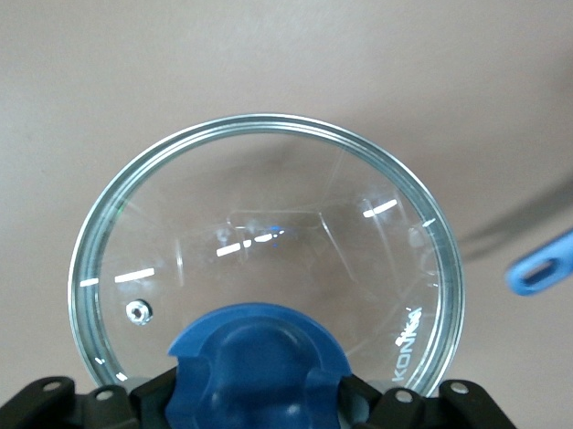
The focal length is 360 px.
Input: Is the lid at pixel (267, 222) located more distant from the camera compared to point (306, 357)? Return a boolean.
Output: true
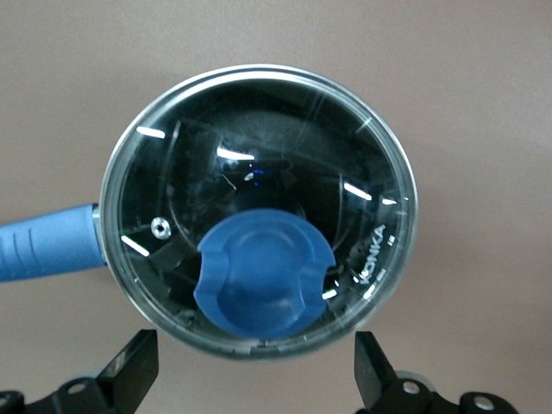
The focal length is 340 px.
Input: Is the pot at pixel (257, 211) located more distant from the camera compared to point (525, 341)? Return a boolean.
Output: false
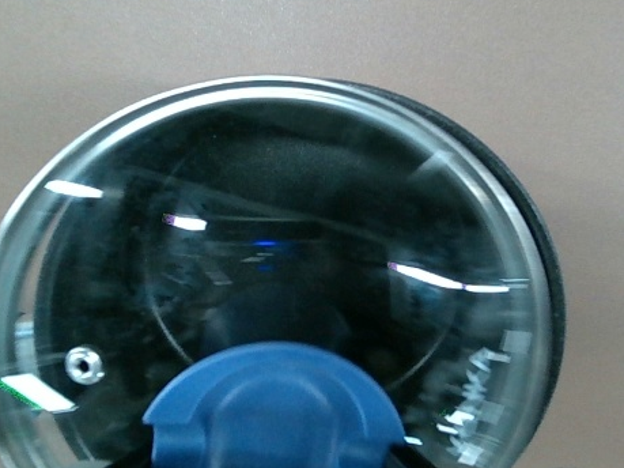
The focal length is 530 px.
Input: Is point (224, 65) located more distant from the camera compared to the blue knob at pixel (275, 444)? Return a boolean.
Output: true
